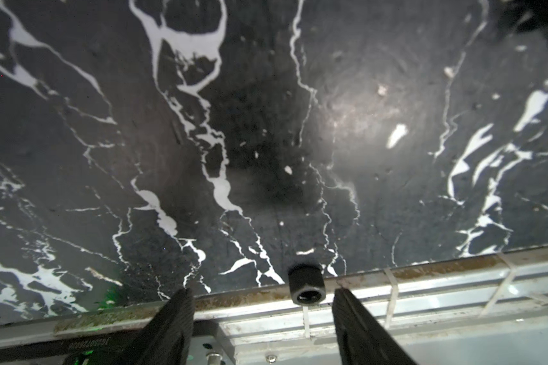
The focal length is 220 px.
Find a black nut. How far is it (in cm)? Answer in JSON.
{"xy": [307, 286], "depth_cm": 12.1}
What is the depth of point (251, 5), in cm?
6.0
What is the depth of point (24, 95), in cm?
7.1
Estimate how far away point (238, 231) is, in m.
0.110
